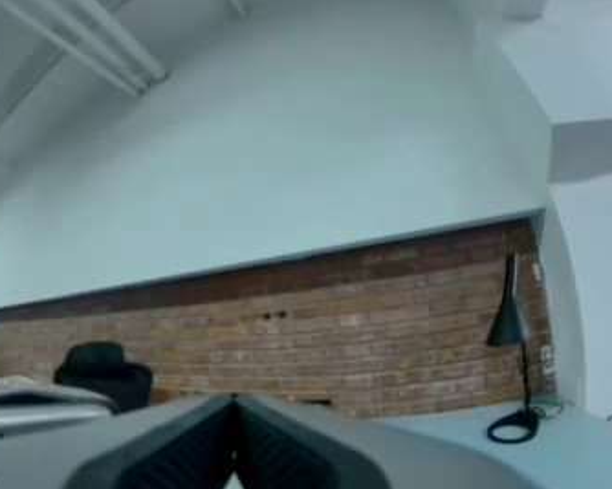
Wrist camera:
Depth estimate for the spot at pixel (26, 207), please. 161.6 centimeters
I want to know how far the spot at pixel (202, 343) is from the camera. 115.5 centimeters
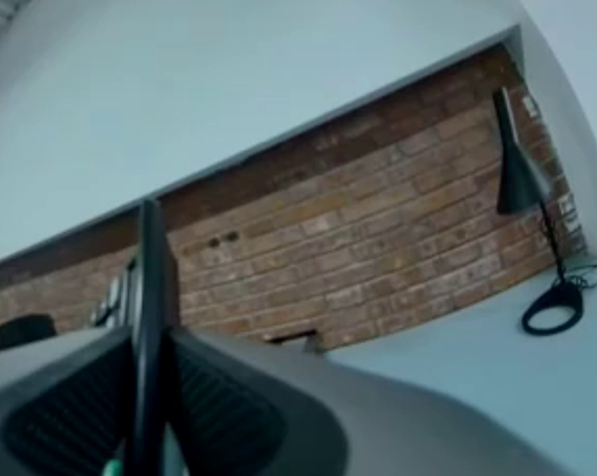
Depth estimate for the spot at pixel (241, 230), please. 103.2 centimeters
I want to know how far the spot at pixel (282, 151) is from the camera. 99.7 centimeters
